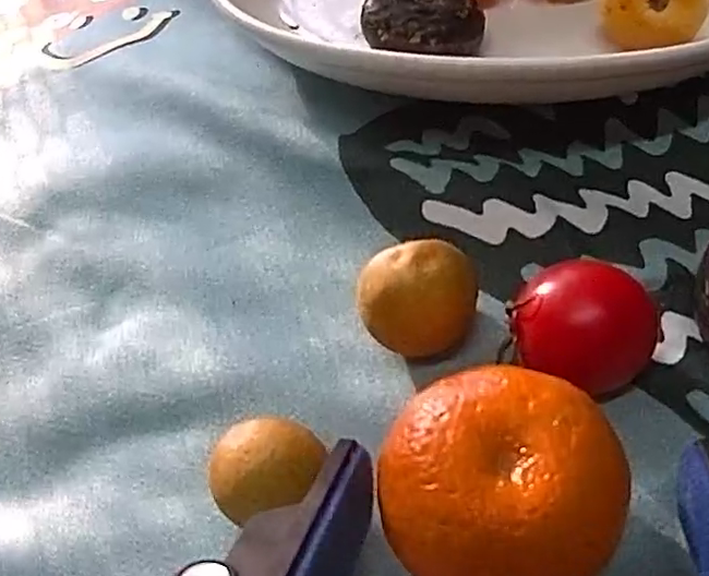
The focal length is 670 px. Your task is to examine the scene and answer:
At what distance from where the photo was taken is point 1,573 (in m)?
0.14

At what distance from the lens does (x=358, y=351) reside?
165mm

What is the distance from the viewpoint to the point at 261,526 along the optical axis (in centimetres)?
9.8

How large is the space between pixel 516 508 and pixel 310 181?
0.13 m

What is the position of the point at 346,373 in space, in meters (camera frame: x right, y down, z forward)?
(-0.002, 0.020, 0.161)

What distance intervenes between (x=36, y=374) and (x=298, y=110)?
122 millimetres

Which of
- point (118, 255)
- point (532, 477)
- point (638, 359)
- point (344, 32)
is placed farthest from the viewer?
point (344, 32)

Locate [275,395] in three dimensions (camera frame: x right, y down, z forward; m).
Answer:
(-0.020, 0.025, 0.160)

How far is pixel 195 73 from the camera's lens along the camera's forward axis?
251 mm

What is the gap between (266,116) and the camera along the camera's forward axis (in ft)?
0.71

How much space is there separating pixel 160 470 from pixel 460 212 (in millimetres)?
103

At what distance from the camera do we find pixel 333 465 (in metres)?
0.11

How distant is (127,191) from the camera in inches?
8.58

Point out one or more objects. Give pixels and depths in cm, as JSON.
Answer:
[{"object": "mandarin", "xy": [504, 491], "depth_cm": 10.0}]

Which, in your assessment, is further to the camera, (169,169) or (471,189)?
(169,169)

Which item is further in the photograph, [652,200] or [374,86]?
[374,86]

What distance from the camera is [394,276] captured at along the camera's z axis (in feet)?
0.49

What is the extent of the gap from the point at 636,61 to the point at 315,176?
9.9cm
